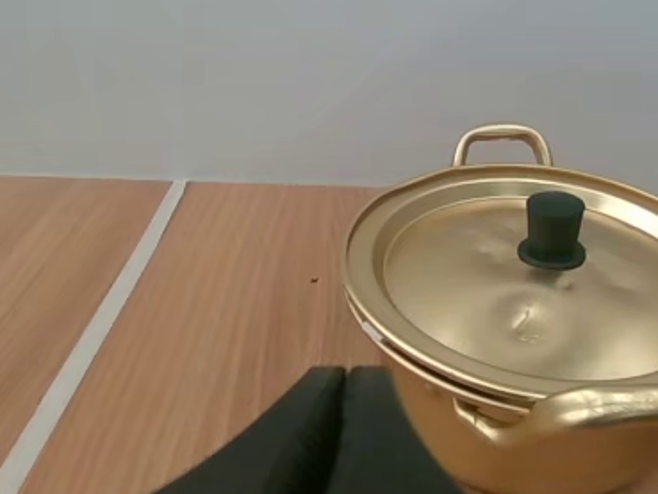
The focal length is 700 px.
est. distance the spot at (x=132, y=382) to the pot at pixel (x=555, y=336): 7.7 in
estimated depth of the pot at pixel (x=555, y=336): 9.6 in
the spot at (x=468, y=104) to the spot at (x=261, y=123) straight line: 5.5 in
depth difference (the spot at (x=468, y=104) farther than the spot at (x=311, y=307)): 2.9 in
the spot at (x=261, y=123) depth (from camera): 18.7 in
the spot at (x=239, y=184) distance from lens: 19.7 in
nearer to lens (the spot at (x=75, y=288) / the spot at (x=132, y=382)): the spot at (x=132, y=382)
